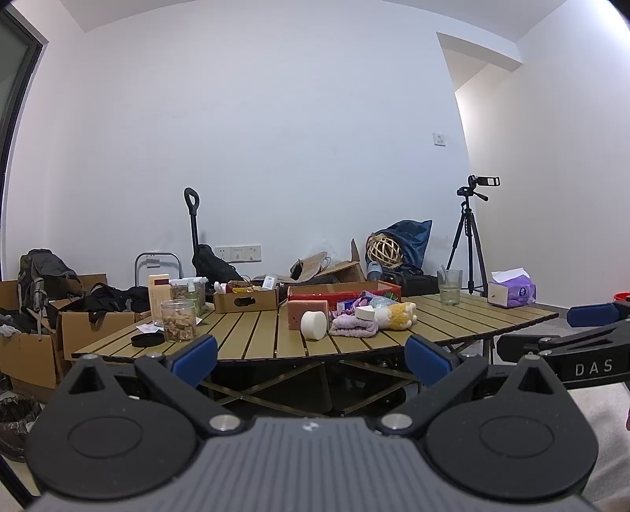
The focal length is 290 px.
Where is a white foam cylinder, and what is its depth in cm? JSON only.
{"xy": [314, 325], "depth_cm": 60.0}
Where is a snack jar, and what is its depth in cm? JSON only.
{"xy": [179, 320], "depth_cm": 61.8}
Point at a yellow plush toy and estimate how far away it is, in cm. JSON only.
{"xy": [397, 315], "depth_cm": 62.0}
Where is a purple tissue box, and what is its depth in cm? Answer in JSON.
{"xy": [511, 293], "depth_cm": 68.0}
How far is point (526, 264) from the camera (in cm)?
216.1
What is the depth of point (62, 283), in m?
1.211
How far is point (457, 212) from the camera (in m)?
1.700
